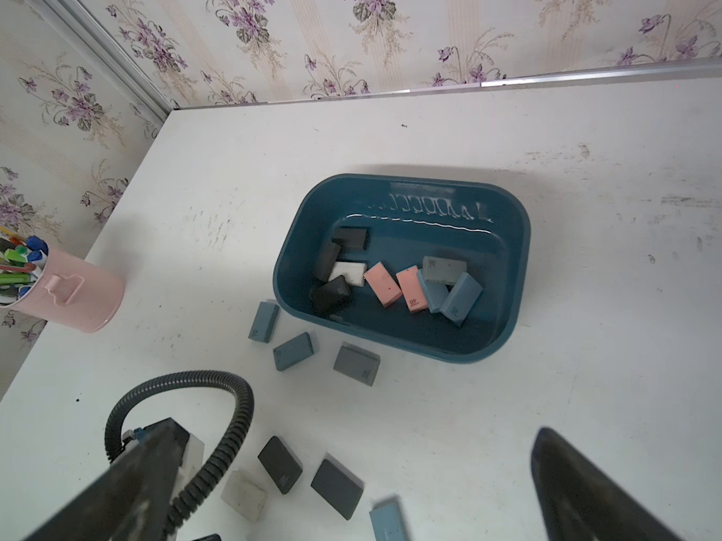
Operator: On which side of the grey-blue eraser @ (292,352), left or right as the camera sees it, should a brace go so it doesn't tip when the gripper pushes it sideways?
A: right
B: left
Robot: B
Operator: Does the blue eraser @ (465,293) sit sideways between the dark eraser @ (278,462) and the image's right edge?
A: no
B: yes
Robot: B
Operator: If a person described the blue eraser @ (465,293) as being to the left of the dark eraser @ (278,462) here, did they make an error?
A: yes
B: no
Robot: A
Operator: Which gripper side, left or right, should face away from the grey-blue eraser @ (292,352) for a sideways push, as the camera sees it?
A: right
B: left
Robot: A
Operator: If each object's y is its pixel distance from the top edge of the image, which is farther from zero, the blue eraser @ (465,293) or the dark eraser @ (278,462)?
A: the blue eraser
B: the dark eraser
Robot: B
